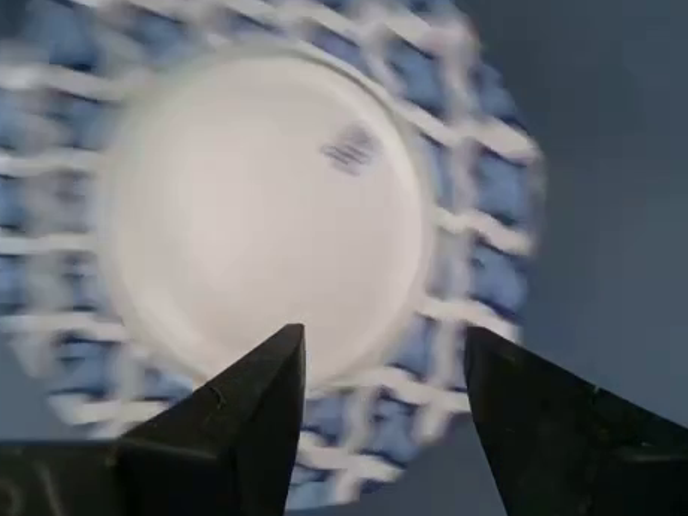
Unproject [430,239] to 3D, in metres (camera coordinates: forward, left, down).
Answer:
(0.168, -0.030, -0.006)

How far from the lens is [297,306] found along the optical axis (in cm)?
18.2

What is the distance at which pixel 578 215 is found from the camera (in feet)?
0.55

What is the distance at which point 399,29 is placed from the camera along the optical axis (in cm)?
14.8

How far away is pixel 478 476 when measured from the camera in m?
0.18

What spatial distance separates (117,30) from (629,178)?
6.98 inches

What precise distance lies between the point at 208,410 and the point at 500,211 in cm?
11.9

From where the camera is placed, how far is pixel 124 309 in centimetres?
18.1

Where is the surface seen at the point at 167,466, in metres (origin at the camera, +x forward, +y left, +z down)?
(0.041, 0.015, 0.018)

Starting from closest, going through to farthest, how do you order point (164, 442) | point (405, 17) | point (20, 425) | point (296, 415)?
point (164, 442) < point (296, 415) < point (405, 17) < point (20, 425)

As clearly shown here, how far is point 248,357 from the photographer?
8.7 centimetres

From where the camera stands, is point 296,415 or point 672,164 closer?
point 296,415

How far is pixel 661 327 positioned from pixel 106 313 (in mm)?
201

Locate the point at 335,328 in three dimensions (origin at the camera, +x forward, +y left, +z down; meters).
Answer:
(0.182, 0.003, 0.027)

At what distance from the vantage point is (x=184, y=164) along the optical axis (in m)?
0.18

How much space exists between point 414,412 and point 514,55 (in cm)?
12.6

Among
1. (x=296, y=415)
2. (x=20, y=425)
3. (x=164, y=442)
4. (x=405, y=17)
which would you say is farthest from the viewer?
(x=20, y=425)

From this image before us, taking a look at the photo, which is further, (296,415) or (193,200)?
(193,200)

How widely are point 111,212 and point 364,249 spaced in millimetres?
96

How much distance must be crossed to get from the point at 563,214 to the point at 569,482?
12.0cm

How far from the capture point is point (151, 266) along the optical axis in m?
0.18

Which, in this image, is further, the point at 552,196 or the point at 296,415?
the point at 552,196

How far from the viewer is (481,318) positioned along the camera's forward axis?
0.529ft
